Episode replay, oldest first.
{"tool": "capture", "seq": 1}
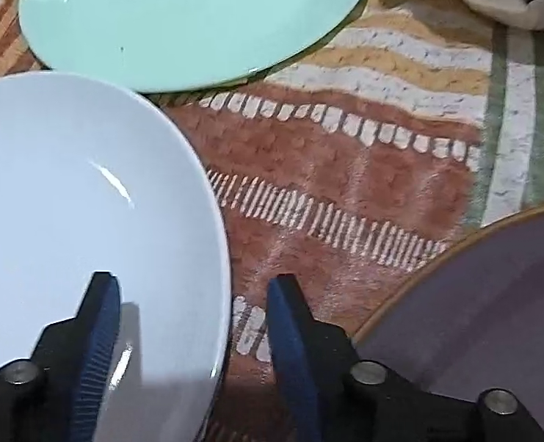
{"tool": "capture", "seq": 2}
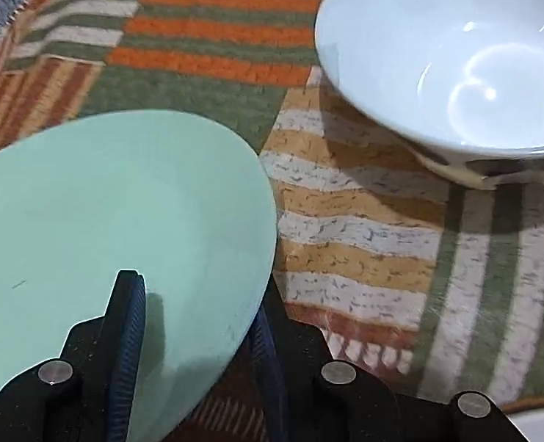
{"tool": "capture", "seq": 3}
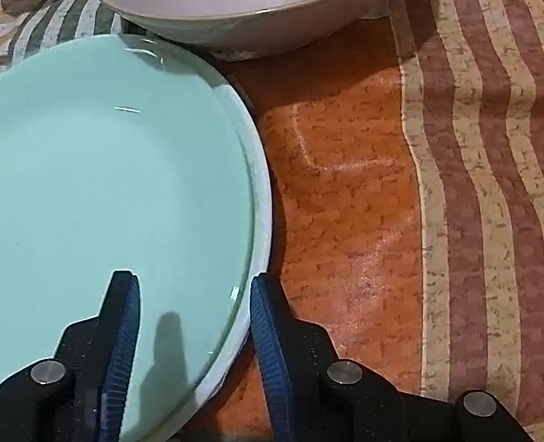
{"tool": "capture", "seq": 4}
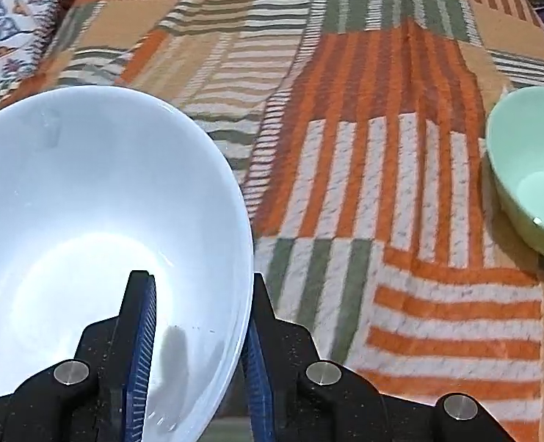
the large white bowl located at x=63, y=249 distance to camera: 161 mm
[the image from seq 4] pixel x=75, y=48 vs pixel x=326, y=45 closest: Pixel x=326, y=45
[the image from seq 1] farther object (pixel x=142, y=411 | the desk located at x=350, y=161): The desk located at x=350, y=161
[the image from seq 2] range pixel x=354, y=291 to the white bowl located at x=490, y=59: 126 mm
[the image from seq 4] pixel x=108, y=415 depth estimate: 70 mm
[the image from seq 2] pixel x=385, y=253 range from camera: 162 mm
